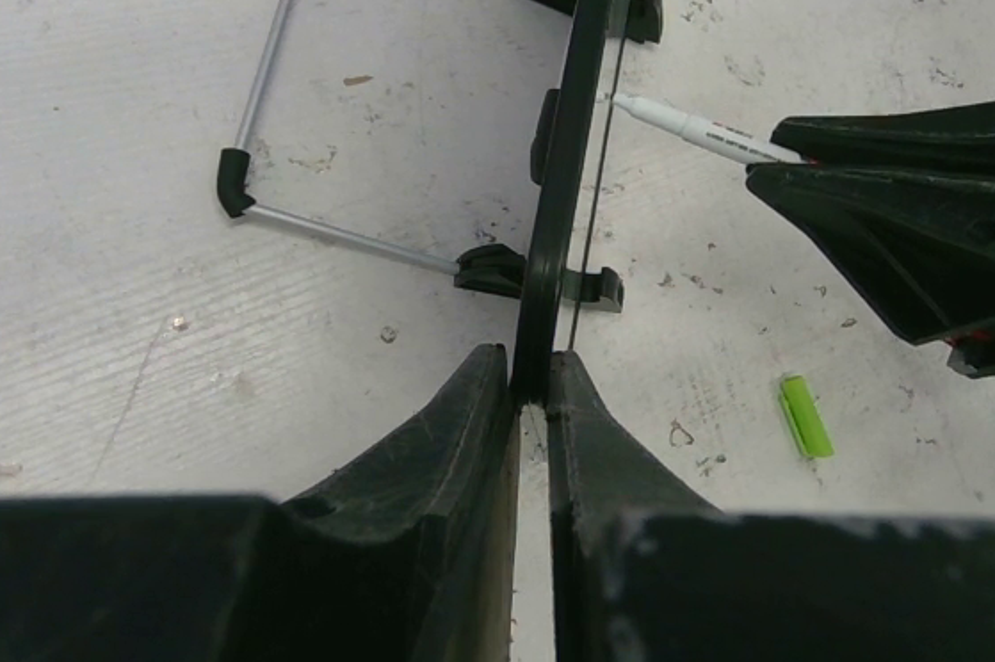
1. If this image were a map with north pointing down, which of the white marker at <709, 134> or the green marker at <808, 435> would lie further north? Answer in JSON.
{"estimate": "the green marker"}
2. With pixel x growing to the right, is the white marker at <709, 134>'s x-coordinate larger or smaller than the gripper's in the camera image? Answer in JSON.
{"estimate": "larger"}
